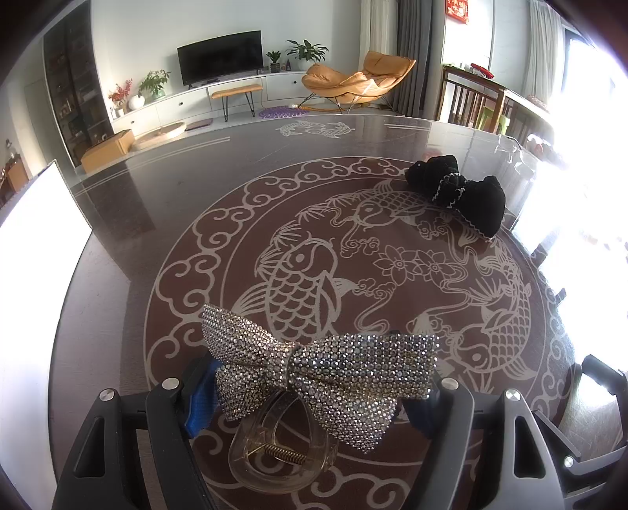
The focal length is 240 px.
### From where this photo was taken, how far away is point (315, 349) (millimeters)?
73

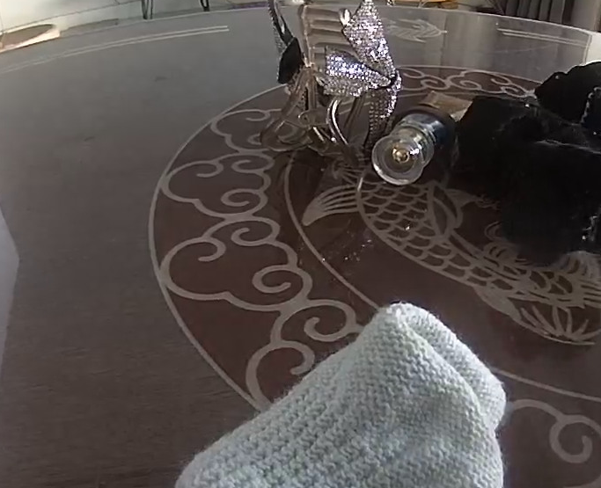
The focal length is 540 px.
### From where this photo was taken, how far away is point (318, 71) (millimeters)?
224

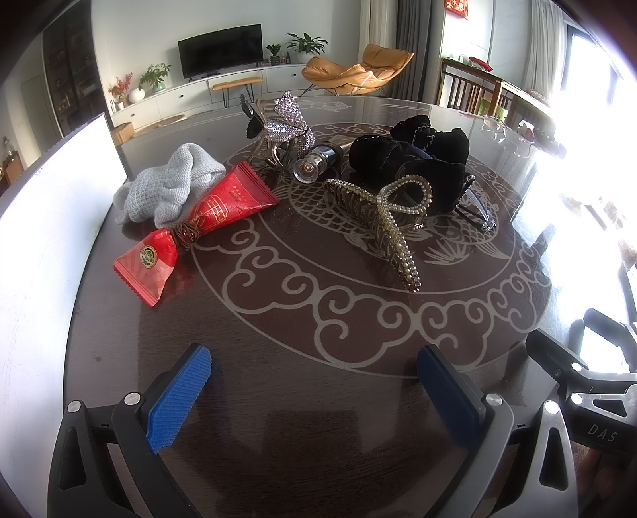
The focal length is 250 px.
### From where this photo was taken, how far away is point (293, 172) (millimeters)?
182

